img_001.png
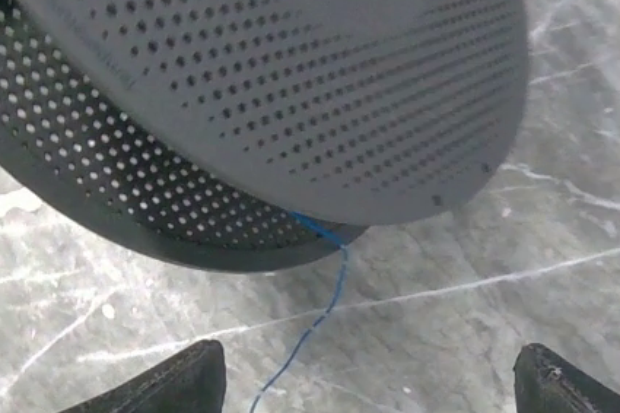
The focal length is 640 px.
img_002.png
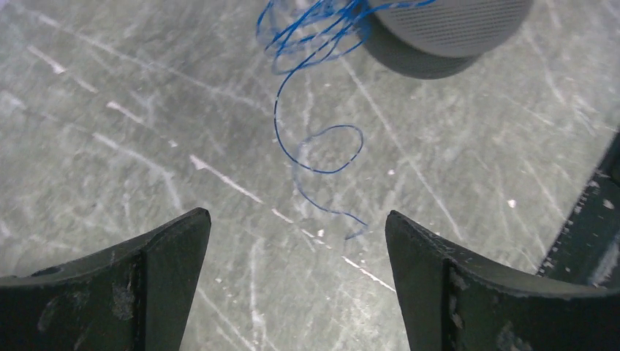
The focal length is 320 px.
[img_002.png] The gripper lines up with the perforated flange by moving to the right.
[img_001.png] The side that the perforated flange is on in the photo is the left.
